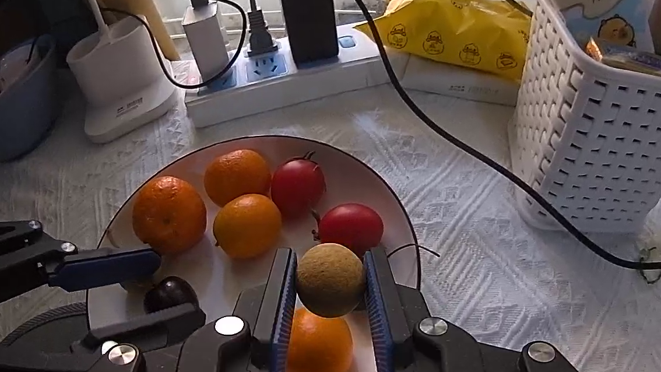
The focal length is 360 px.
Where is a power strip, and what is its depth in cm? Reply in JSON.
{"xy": [270, 81], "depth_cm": 27.3}
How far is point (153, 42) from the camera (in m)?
0.284
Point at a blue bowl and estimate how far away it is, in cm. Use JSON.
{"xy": [24, 115], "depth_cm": 25.3}
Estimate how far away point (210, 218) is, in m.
0.210
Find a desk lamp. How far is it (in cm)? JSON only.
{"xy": [115, 65], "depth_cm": 28.7}
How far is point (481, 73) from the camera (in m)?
0.251
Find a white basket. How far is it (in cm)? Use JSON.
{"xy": [600, 139], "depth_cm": 12.8}
